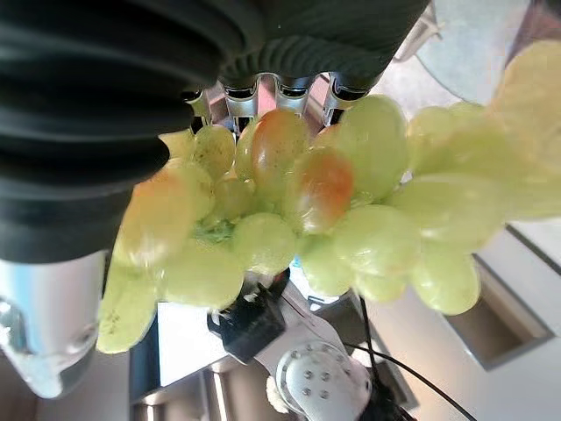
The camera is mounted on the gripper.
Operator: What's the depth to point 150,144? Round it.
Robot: 6cm
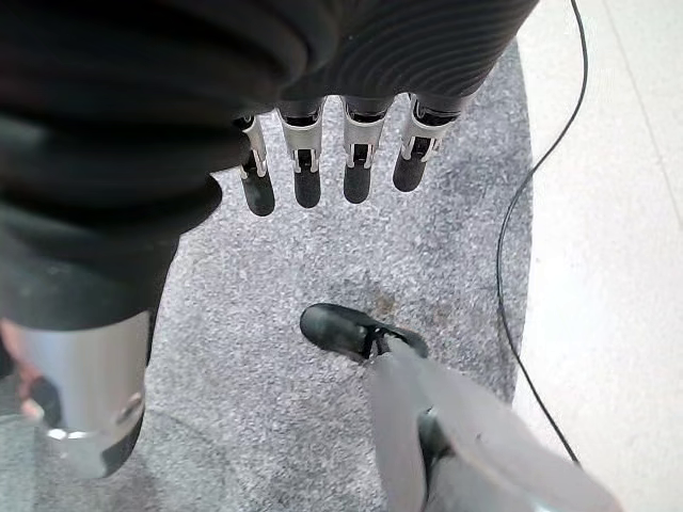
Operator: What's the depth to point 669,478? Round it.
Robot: 54cm
